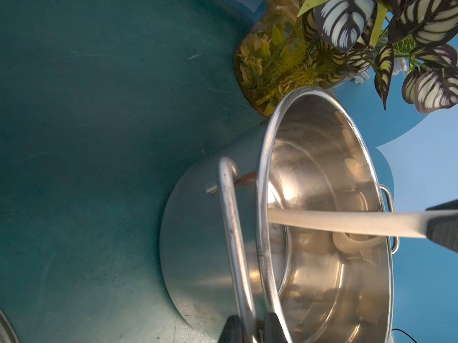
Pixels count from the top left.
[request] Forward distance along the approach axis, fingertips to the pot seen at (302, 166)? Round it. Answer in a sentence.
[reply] Measured along the approach axis, the fingertips are short of the pot seen at (302, 166) by 0.22m.
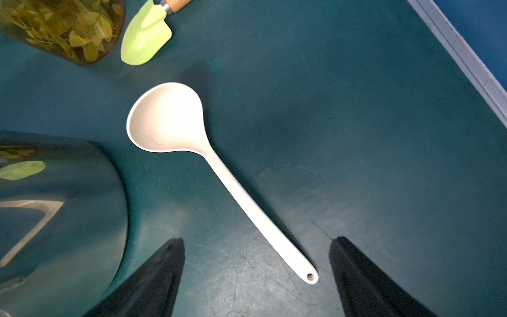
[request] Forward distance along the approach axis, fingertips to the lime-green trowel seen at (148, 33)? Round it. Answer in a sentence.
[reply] Measured along the approach axis, the fingertips are short of the lime-green trowel seen at (148, 33) by 0.26m.
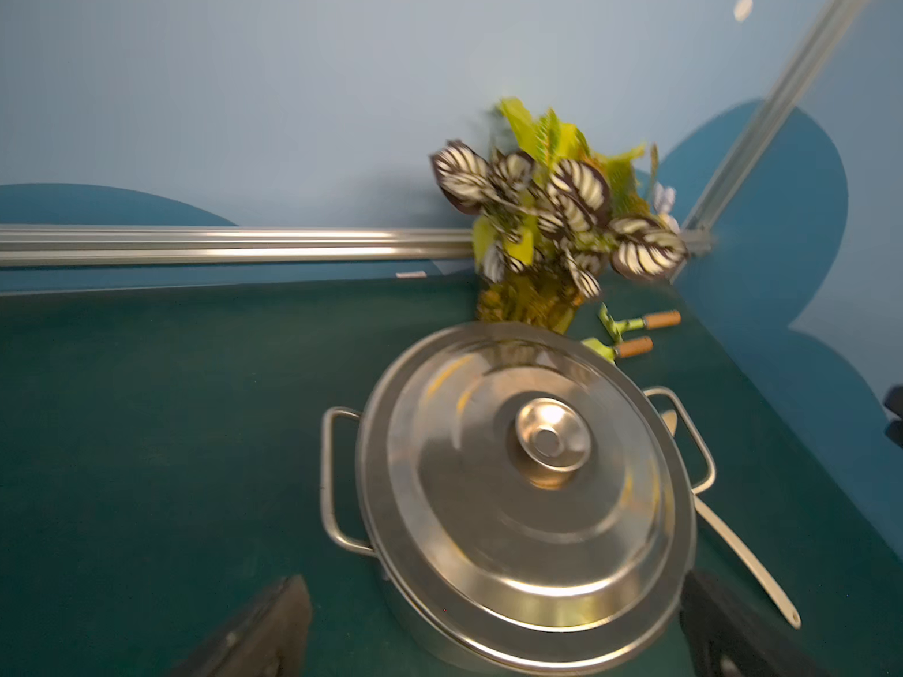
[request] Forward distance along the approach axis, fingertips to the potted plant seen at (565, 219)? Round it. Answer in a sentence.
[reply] Measured along the approach axis, the fingertips are short of the potted plant seen at (565, 219) by 0.32m.
